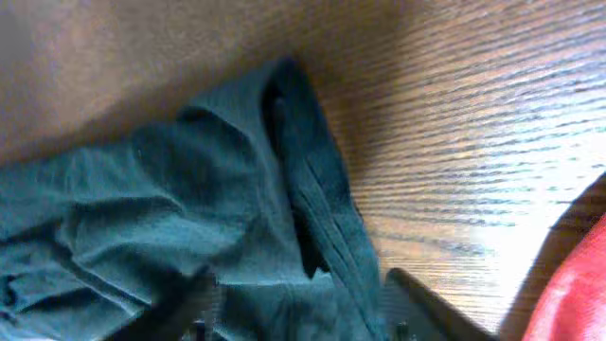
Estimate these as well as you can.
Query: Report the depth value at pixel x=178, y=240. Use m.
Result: The camera is 0.179m from pixel x=178, y=240.
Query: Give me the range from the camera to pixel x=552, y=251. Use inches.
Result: It's roughly 4.2in from the lens.
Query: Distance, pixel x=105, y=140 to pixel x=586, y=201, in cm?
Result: My estimate is 22.4cm.
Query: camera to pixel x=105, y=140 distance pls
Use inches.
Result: Maybe 7.1in.
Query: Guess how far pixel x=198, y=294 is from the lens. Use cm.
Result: It's 7.6cm away.
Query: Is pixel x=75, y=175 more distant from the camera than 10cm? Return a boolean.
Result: true
